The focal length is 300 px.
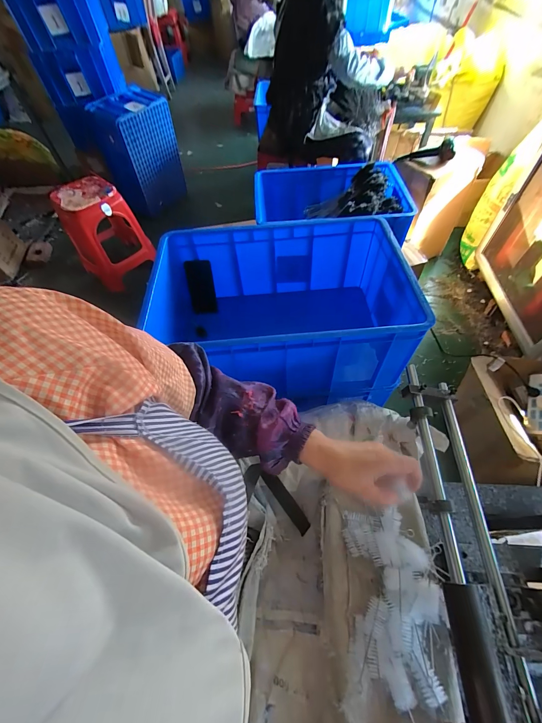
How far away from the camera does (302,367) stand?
671 millimetres

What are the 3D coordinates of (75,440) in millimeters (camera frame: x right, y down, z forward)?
(-115, 47, 177)

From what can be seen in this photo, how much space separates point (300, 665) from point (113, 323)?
0.55m

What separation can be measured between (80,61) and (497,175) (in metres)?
2.51

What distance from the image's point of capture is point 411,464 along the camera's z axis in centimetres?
35.6

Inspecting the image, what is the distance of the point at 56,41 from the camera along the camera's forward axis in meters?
1.78

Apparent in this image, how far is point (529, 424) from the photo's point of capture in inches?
39.06

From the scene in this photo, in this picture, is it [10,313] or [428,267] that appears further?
[428,267]

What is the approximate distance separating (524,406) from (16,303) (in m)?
1.39

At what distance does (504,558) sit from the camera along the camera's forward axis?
42.9cm

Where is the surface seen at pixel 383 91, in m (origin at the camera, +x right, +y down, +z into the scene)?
(0.560, -1.331, 1.450)

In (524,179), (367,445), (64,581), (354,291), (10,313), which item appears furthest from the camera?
(524,179)

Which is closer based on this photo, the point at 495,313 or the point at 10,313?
the point at 10,313

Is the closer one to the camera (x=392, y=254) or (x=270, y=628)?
(x=270, y=628)

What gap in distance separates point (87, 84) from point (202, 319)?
208.4cm

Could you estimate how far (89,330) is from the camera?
23.0 centimetres

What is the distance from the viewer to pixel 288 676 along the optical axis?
42.0cm

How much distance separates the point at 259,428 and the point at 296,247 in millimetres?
666

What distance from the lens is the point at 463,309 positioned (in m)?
1.60

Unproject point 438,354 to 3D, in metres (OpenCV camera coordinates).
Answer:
(0.867, -0.034, 1.499)

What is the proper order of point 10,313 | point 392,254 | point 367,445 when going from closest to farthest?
point 10,313 → point 367,445 → point 392,254

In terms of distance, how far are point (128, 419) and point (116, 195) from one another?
185.2 centimetres

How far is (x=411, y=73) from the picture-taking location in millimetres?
1369
